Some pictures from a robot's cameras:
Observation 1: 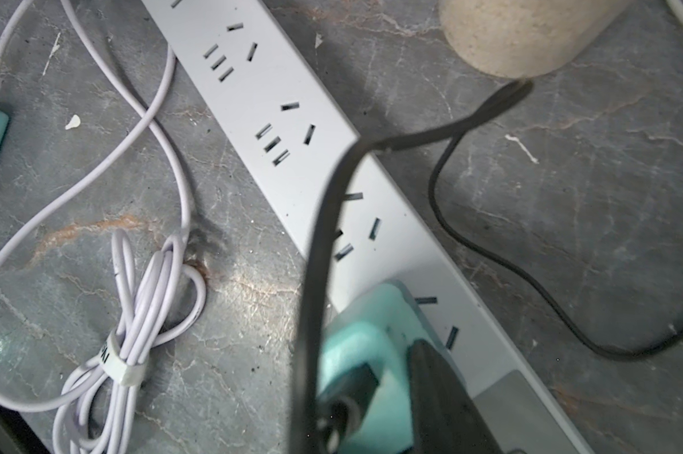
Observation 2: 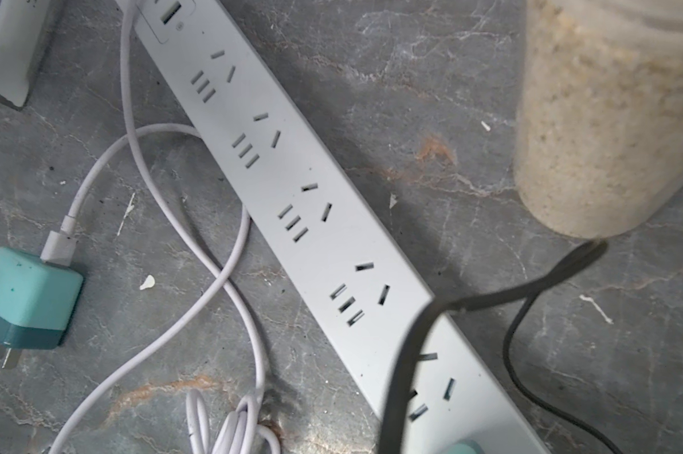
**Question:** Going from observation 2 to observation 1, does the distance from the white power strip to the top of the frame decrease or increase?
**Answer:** Decrease.

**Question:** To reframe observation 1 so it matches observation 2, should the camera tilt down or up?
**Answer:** Up.

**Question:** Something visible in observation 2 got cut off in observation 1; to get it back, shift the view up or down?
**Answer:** Up.

